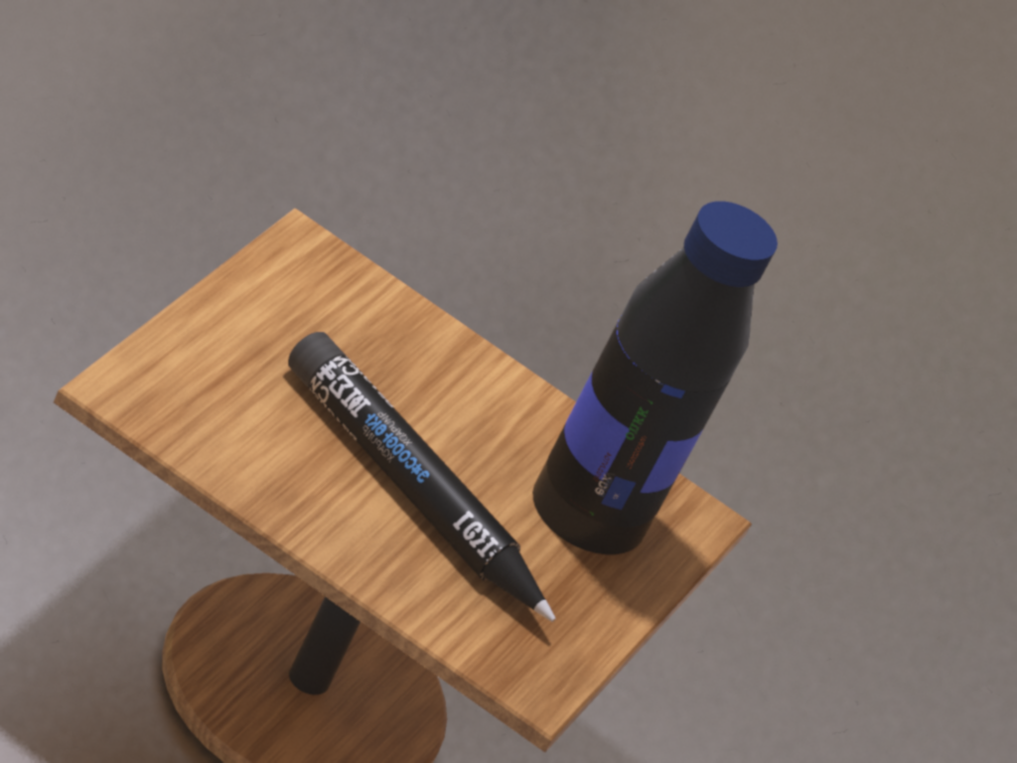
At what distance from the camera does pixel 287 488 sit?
139.0cm

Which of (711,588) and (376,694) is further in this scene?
(711,588)

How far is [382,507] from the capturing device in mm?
1401

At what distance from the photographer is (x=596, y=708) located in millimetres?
1561

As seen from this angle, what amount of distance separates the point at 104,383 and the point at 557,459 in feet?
0.545

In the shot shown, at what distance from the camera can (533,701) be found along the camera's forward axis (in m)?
1.356

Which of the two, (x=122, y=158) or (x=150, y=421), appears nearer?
(x=150, y=421)

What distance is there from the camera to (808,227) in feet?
6.107

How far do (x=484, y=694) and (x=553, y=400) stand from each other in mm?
167

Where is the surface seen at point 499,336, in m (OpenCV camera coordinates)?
(-0.004, -0.020, 1.714)

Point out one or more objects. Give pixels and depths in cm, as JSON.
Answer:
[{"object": "marker", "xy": [415, 468], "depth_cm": 139.9}]

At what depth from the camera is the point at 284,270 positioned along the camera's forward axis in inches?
58.25

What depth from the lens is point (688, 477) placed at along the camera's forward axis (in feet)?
5.544

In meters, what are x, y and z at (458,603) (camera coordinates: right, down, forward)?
(-0.018, 0.078, 1.379)

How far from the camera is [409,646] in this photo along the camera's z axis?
4.456 ft

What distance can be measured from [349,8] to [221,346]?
1.486ft

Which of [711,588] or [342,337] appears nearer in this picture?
[342,337]

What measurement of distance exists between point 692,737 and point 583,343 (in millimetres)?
232
